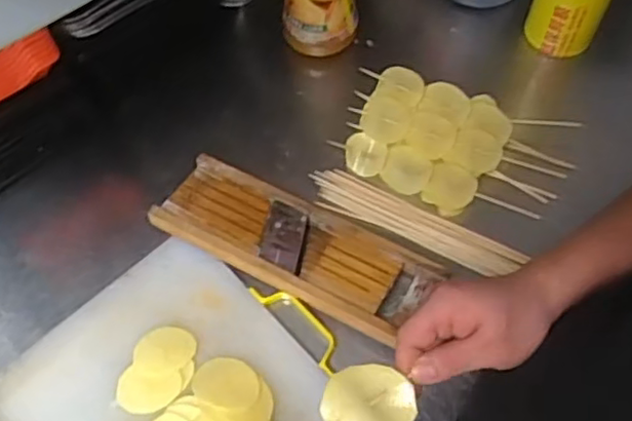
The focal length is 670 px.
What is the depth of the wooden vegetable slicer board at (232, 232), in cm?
70.4
